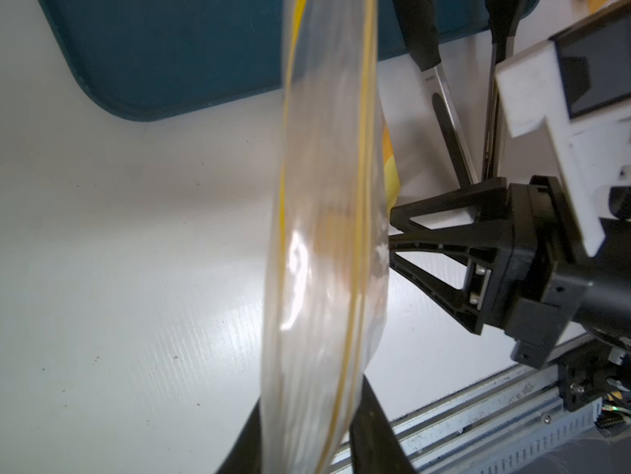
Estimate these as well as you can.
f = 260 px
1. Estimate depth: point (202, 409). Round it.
Around 22 centimeters.
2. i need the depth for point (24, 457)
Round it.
Estimated at 19 centimeters.
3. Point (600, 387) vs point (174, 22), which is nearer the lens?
Closer: point (174, 22)
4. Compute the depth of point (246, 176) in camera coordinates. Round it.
Roughly 20 centimeters.
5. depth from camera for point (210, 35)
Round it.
I'd say 18 centimeters.
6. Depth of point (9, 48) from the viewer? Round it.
Approximately 16 centimeters.
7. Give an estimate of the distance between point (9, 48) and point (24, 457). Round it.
roughly 26 centimeters
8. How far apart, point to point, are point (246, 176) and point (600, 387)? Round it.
I'd say 48 centimeters.
